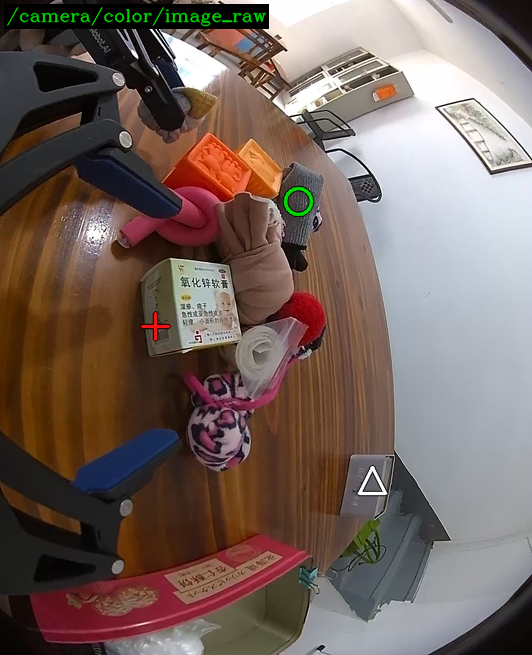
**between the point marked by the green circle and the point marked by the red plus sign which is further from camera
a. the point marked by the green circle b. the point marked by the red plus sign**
a. the point marked by the green circle

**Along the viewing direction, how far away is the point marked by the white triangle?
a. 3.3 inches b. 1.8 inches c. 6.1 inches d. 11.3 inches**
d. 11.3 inches

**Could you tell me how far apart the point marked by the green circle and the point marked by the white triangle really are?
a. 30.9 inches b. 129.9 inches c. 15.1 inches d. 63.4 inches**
c. 15.1 inches

